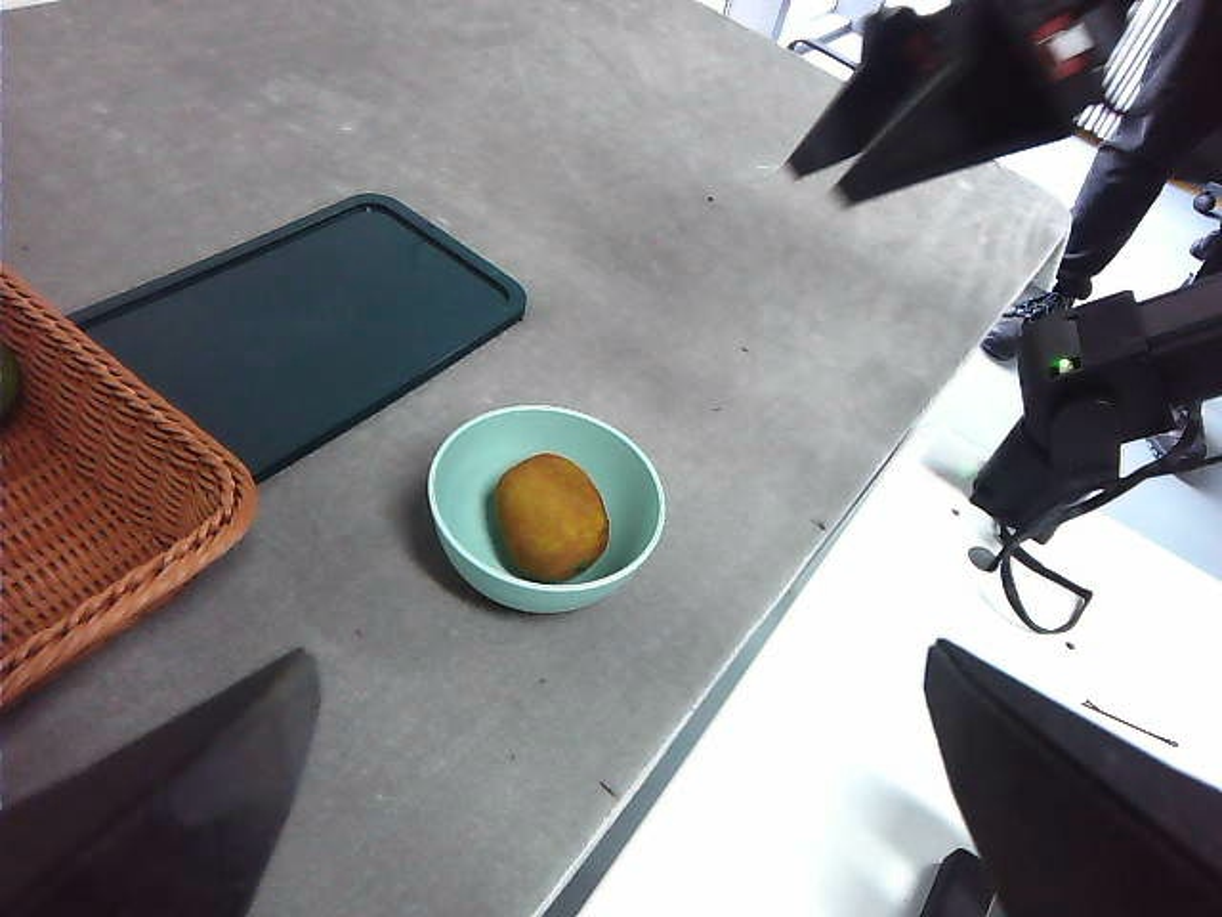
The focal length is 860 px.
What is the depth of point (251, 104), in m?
0.707
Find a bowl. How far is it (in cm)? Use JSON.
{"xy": [459, 503], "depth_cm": 46.4}
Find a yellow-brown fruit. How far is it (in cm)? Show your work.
Position in the image: (552, 514)
Edges: (501, 538), (601, 495)
Size in the image = sqrt((601 - 501)^2 + (538 - 495)^2) = 109 px
Physical size: about 5.7 cm
Distance = focal length * physical size / size in the image = 860 * 5.7 / 109 = 45.0 cm
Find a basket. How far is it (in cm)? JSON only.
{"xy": [96, 499], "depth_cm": 42.7}
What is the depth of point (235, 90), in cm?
71.5
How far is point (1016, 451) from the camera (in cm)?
54.2
